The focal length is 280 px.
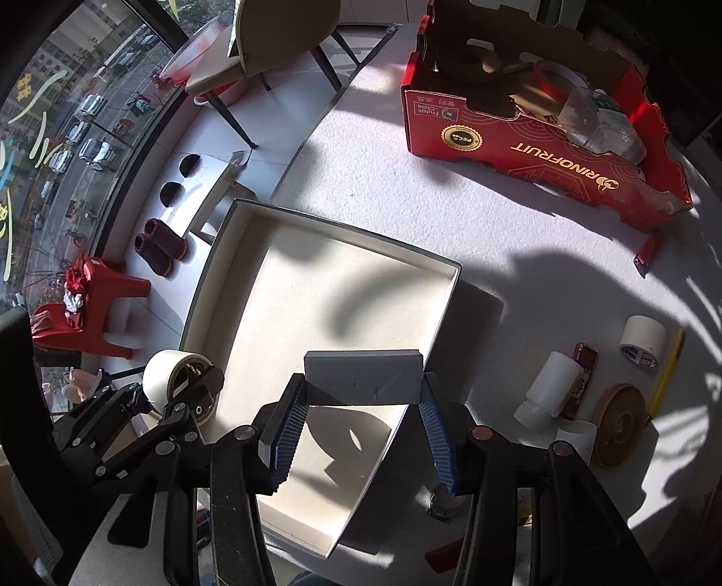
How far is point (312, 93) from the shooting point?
90.3cm

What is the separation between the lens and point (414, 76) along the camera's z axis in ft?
0.50

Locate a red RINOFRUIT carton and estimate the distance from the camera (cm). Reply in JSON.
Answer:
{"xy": [533, 153], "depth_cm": 17.1}

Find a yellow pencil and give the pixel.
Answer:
(668, 365)

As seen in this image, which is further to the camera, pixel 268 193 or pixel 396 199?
pixel 268 193

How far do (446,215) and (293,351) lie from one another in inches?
6.99

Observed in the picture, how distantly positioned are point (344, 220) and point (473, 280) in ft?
0.41

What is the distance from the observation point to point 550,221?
208 mm

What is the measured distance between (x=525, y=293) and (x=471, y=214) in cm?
8.3

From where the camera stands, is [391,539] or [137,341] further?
[137,341]

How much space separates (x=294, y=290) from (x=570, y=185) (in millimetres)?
274

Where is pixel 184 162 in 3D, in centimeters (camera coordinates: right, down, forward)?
(-60.7, -49.6, 70.4)

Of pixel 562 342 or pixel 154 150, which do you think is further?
pixel 154 150

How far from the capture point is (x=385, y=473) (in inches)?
8.41

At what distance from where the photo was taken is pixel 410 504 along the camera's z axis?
0.675 ft

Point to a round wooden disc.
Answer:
(618, 424)

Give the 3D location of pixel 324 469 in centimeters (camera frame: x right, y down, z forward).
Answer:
(-3.5, 14.5, 22.0)

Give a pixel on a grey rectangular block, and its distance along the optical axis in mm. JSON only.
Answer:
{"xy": [363, 377], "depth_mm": 113}

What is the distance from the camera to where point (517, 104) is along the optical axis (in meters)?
0.22

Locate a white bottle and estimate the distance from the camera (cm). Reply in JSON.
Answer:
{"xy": [548, 388], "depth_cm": 16.9}

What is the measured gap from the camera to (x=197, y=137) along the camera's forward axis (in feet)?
3.33

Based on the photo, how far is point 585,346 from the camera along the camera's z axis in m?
0.18
